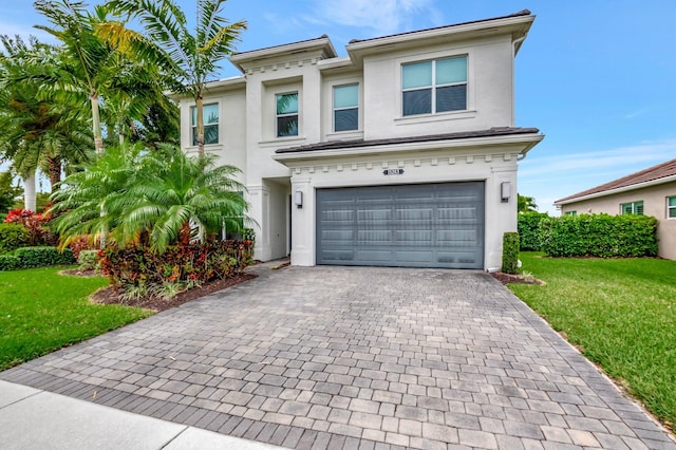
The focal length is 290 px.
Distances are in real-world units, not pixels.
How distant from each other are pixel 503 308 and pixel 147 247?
25.0ft

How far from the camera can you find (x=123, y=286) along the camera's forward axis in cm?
667

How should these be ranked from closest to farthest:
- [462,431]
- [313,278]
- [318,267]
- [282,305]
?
[462,431]
[282,305]
[313,278]
[318,267]

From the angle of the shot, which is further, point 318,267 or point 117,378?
point 318,267

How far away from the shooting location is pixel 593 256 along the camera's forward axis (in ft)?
42.1

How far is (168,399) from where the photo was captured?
276 centimetres

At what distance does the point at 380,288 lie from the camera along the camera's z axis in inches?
271

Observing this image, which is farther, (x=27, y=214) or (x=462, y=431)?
(x=27, y=214)

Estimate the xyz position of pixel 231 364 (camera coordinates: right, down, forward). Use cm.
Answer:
(-122, 161, 337)

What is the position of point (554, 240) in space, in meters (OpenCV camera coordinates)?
(9.63, 0.68, 13.06)

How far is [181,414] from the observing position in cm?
255

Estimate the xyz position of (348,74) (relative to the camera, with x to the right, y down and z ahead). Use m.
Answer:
(0.39, -5.79, 11.27)

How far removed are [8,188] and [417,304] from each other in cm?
3302

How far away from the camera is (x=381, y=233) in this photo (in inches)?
381

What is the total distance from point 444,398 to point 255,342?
8.06 feet

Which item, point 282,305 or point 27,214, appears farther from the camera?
point 27,214

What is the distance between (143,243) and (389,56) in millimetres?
9637

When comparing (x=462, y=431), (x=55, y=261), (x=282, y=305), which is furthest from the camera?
(x=55, y=261)

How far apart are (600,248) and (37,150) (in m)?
27.3

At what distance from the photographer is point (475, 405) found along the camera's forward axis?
260 cm

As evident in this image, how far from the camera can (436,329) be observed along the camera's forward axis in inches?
173

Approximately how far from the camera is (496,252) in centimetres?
860

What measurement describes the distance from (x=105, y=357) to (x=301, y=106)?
1039 cm
